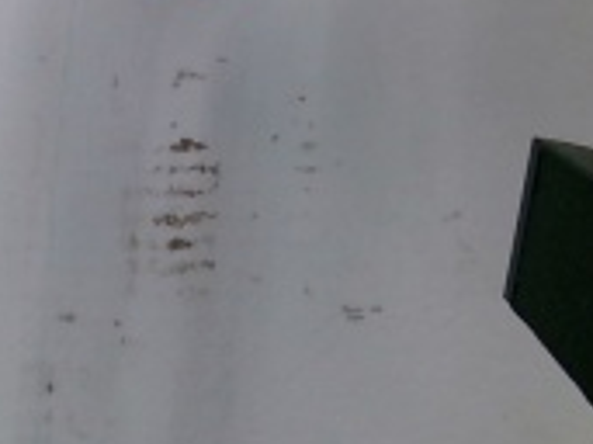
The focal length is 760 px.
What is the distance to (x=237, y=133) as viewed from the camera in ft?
1.133

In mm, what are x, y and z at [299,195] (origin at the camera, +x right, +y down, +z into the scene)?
(0, -12, 342)

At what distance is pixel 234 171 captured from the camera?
0.343 meters

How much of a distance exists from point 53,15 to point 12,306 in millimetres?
144

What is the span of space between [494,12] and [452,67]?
0.104ft

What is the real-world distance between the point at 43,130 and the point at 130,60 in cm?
5.4

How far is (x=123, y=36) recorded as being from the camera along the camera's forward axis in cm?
35.2

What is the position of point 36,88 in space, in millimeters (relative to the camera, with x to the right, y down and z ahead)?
(-126, -65, 348)

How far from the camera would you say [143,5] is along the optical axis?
35.4cm

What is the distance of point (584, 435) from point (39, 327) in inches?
9.08

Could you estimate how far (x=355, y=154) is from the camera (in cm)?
34.4

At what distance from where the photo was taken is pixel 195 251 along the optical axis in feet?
1.110

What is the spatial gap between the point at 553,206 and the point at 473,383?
23.9 cm

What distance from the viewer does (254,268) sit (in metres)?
0.337

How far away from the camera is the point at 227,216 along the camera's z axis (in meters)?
0.340

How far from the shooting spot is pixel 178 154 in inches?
13.54

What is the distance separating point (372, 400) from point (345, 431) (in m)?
0.017

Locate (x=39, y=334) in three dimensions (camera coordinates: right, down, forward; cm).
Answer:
(-11.7, 5.2, 33.3)
